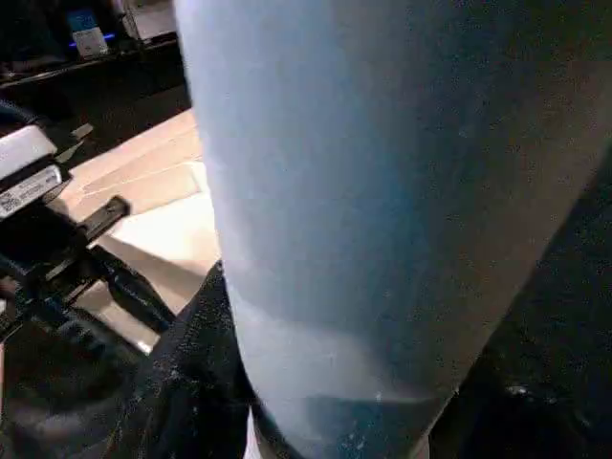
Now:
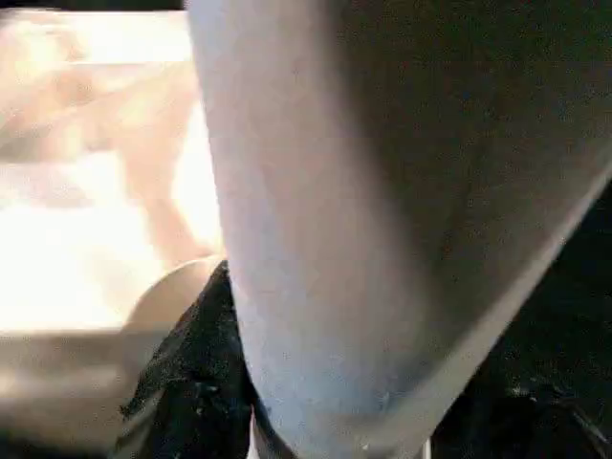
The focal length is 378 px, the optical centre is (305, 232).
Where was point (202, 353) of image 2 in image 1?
on the gripper
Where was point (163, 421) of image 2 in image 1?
on the gripper
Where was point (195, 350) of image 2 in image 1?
on the gripper
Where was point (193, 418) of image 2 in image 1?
on the gripper
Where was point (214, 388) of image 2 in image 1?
on the gripper
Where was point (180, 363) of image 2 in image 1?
on the gripper
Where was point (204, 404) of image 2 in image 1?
on the gripper
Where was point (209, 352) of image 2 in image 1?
on the gripper
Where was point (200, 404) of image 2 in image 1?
on the gripper
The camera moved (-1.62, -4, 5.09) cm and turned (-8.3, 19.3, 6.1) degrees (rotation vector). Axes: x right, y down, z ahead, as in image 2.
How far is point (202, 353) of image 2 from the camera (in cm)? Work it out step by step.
Match in image 1: it moves with the camera, so can't triangulate
Depth ≈ 7.0 cm
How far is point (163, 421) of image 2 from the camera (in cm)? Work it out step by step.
Match in image 1: it moves with the camera, so can't triangulate
Depth ≈ 5.9 cm
